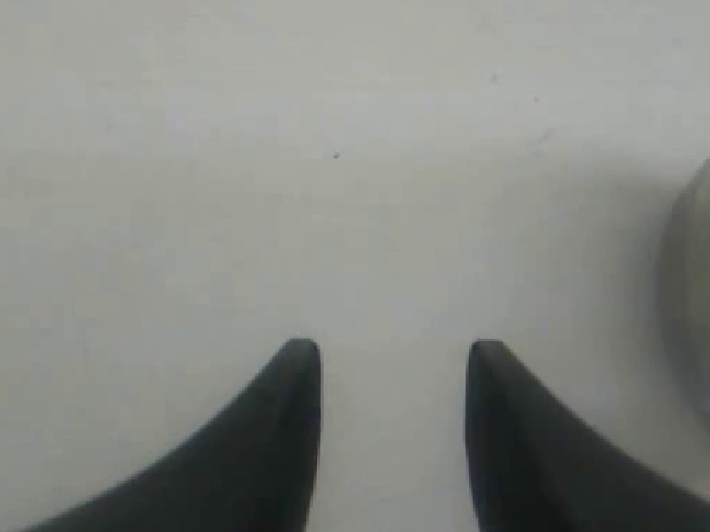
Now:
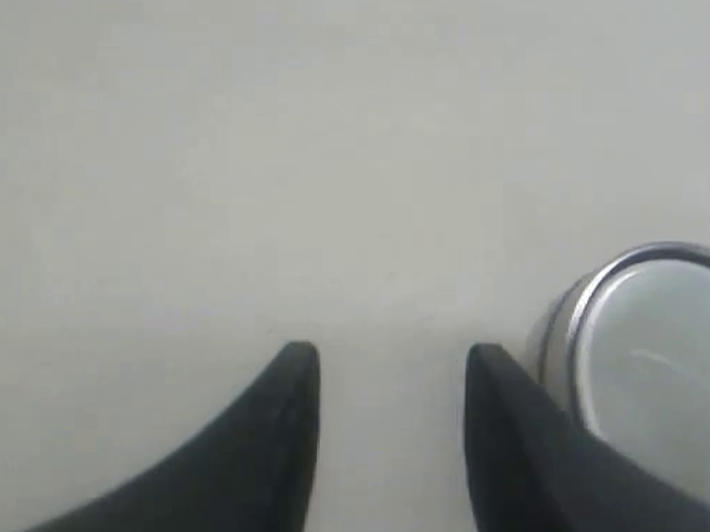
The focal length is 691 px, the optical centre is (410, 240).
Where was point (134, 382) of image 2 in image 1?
[165, 215]
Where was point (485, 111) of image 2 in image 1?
out of view
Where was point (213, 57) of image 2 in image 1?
out of view
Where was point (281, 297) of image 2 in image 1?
[351, 100]
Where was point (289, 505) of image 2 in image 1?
on the gripper
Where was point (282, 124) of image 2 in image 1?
out of view
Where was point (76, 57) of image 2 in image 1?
out of view
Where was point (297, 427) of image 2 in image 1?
on the gripper
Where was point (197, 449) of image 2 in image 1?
on the gripper
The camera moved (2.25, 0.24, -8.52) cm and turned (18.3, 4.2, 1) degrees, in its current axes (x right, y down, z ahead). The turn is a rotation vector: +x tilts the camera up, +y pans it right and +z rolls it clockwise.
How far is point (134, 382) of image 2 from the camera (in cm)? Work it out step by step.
Match in image 1: (165, 215)
Lens distortion: small
Corrected for the turn = (165, 215) rotated by (-18.3, -4.2, -1) degrees = (96, 449)
Parallax in y = 449 - 382 = 67 px
Pixels from centre = 449 - 240 = 209 px
Depth = (focal length · move down - pixels from centre · move ahead) / parallax = (691 · 0.24 - 209 · (-8.52)) / 67 = (165.84 - (-1780.68)) / 67 = 1946.52 / 67 = 29.1 cm
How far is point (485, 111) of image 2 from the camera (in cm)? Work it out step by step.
Match in image 1: out of view, so can't triangulate
Estimated depth ≈ 42.3 cm
